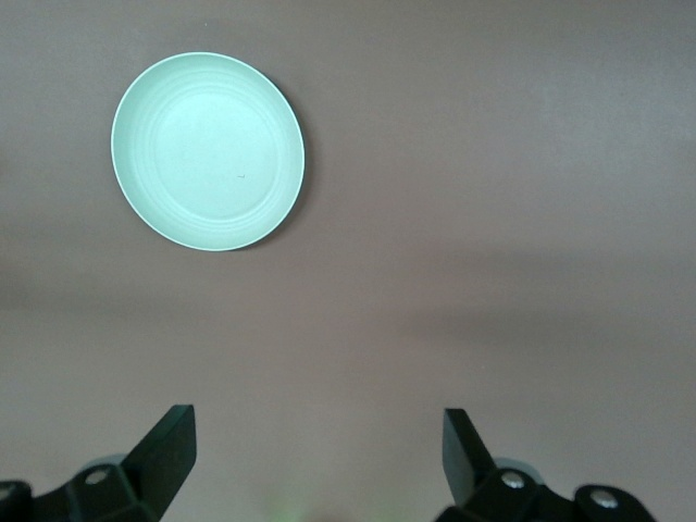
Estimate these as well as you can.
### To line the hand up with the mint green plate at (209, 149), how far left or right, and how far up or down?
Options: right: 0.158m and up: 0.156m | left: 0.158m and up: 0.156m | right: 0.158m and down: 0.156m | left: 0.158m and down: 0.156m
left: 0.158m and up: 0.156m

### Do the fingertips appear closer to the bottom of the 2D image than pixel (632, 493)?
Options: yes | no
no

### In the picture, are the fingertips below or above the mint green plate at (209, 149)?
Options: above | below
below

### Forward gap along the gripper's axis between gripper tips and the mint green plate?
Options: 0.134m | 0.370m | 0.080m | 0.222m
0.370m

